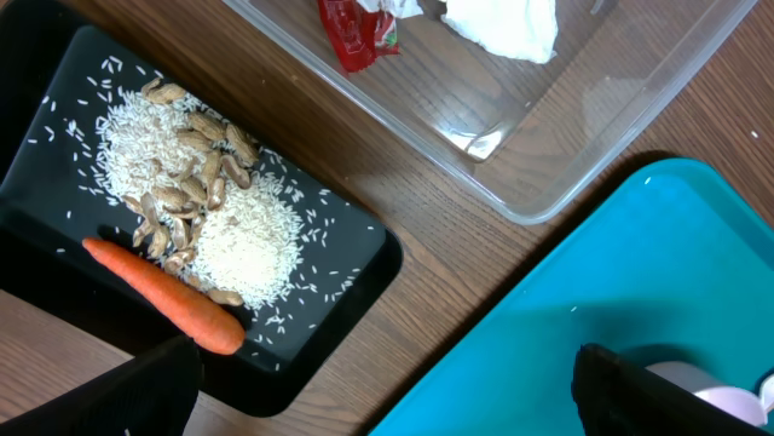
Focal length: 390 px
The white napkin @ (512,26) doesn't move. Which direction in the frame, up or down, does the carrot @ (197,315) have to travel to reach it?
up
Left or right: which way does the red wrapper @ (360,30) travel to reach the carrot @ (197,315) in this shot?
left
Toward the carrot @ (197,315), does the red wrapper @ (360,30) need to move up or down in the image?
down
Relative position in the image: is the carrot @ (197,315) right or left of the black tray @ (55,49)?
right
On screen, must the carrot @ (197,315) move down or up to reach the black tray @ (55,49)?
up
